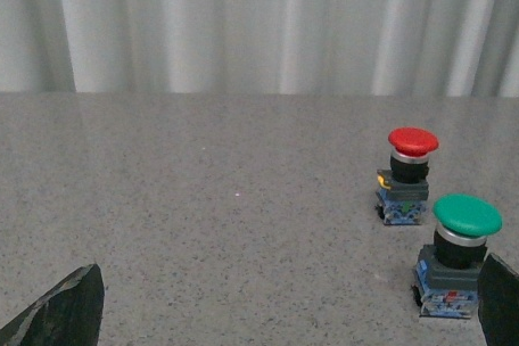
> Sorting the red button seen at (412, 141) and the green button seen at (467, 215) by pixel row counted from the top, smallest first, which ends up first in the list: the green button seen at (467, 215) or the red button seen at (412, 141)?
the red button
> If the picture loses rows of pixels from its bottom, does the red button seen at (412, 141) outlast the green button seen at (467, 215)?
yes
